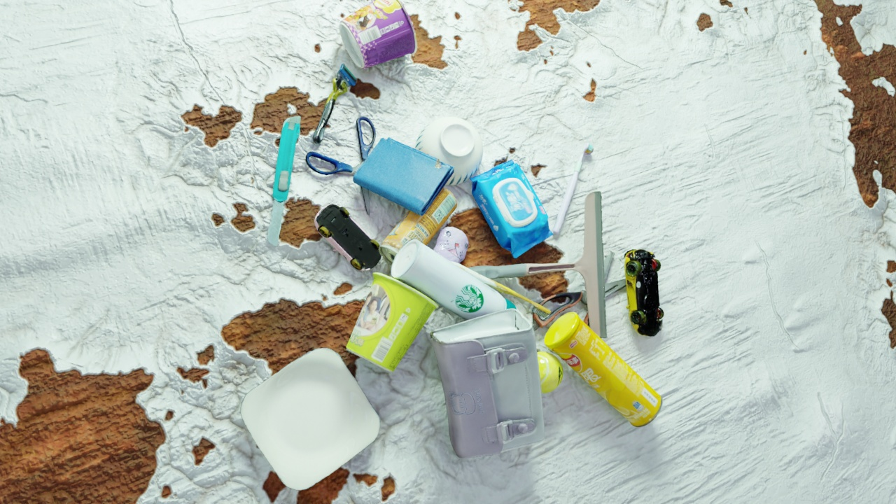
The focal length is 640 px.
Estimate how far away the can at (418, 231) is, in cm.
102.9
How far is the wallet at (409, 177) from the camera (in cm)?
102.9
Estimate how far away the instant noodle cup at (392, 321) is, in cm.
96.5
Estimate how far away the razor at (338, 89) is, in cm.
106.1
